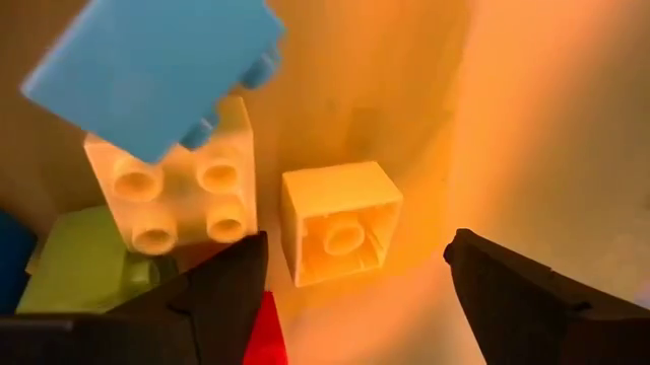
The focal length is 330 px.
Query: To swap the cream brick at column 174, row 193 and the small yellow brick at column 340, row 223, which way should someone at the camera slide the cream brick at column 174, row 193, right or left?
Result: right
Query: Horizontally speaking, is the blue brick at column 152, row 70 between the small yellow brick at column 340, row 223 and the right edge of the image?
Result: no
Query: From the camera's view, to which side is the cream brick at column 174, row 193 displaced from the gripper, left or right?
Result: left
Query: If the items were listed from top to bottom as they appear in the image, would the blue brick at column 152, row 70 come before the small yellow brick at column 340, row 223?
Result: yes
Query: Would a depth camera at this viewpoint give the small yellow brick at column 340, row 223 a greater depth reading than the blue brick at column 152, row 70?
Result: yes
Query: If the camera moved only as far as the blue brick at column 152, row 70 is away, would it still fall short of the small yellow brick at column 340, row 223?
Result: yes
